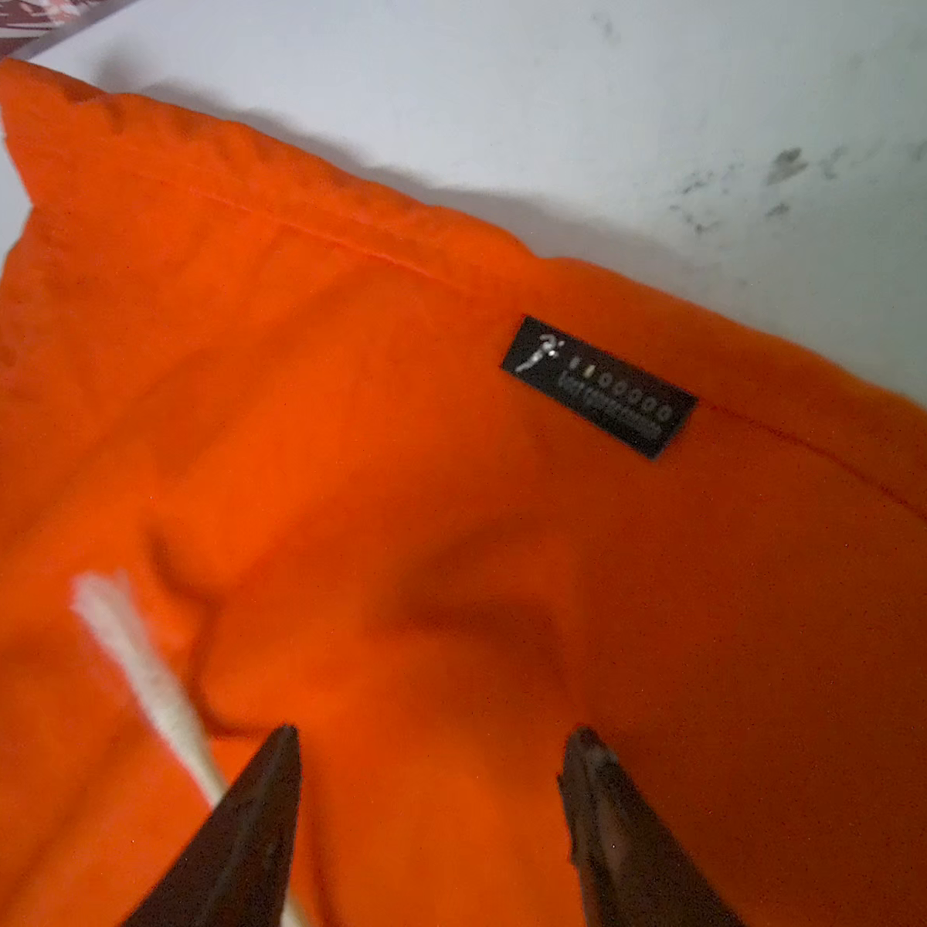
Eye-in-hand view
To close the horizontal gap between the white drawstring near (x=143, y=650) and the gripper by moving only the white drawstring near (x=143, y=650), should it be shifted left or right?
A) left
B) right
B) right
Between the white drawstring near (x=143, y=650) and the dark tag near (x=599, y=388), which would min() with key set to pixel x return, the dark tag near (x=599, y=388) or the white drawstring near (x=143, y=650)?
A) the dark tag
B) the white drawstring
B) the white drawstring
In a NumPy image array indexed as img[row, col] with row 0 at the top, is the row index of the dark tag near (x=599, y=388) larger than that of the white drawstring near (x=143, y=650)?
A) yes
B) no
B) no
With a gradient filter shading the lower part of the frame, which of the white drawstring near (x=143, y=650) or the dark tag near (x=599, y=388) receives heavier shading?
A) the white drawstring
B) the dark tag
A) the white drawstring
